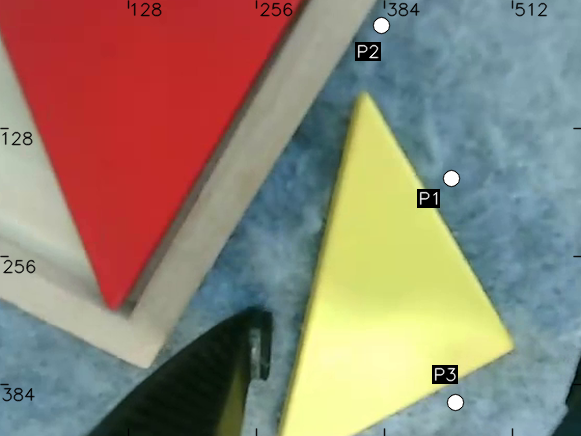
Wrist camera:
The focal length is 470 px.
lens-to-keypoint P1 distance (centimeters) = 10
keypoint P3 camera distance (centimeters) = 11
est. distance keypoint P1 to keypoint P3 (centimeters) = 6
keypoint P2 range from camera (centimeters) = 9
